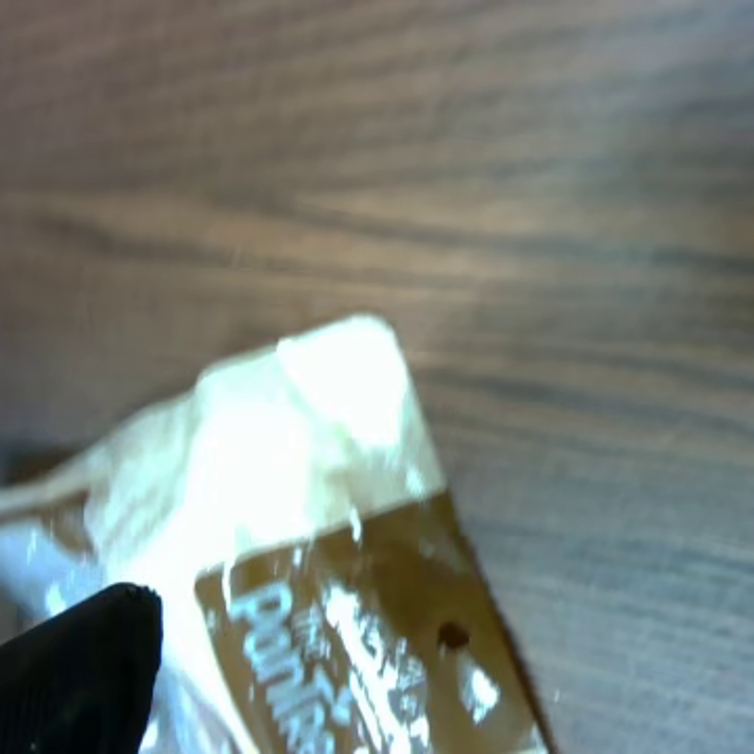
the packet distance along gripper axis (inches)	2.6
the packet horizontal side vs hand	left
